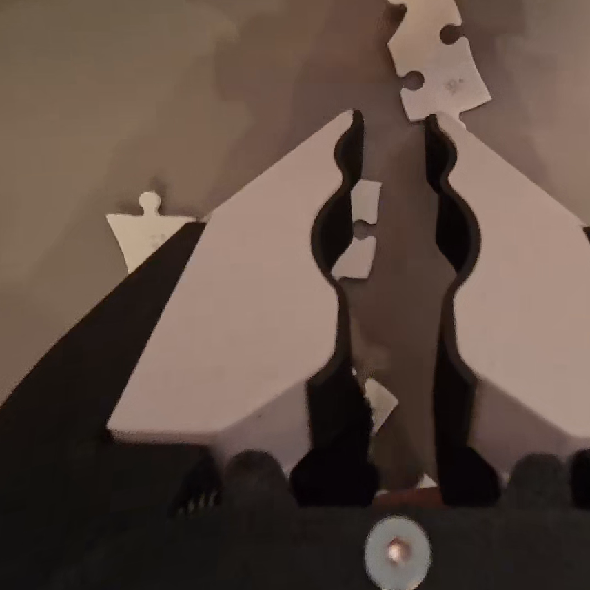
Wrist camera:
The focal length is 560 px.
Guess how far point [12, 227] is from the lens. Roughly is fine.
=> ~18 cm
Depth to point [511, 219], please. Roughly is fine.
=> ~9 cm
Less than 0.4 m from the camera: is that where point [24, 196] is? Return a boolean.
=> True
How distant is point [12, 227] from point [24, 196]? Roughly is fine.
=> ~1 cm
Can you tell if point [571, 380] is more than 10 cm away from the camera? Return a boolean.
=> False
